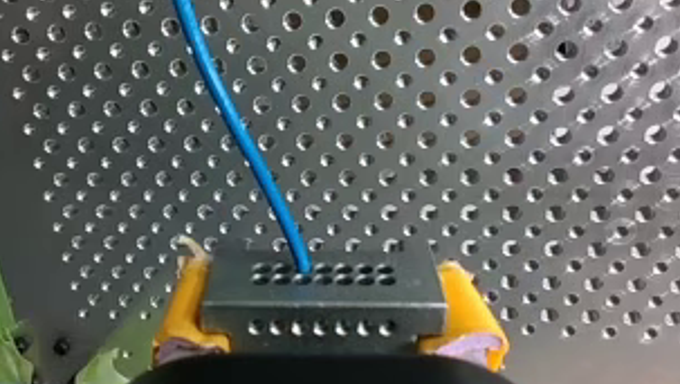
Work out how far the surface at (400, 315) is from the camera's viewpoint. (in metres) Around 0.111 m.
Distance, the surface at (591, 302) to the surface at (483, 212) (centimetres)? Around 7.5 cm.
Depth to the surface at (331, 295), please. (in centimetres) Around 11.2 cm.
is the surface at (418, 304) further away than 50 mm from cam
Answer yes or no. Yes.
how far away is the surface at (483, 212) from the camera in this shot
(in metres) Around 0.338 m.
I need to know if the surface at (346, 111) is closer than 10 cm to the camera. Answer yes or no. No.
